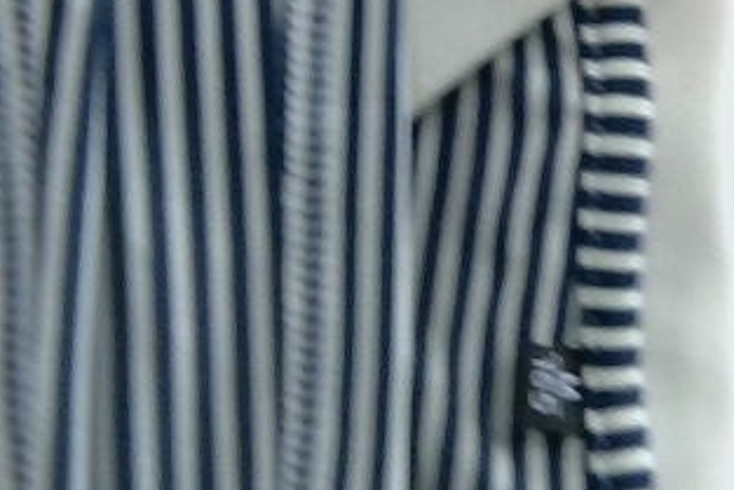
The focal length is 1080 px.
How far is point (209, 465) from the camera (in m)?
0.169
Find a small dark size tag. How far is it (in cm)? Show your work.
Location: (547, 366)
Edges: (549, 345), (549, 432)
Size in the image = 432 - 345 = 87 px
True size ≈ 1.4 cm
Distance from the camera = focal length × true size / size in the image = 1080 × 1.4 / 87 = 17.4 cm
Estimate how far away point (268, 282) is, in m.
0.173
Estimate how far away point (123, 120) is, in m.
0.170
